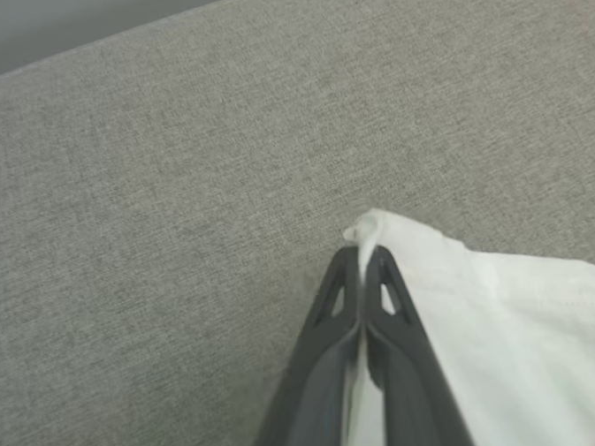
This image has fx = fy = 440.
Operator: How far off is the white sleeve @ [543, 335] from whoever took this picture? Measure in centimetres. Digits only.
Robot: 13.8
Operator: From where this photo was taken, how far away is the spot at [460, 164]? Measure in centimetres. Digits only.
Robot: 17.0
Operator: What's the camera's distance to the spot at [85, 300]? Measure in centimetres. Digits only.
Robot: 15.6
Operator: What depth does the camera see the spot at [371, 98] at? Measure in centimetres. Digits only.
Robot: 18.3
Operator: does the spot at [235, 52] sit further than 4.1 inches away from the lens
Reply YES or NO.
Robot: YES
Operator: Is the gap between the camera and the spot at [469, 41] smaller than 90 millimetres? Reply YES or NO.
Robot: NO
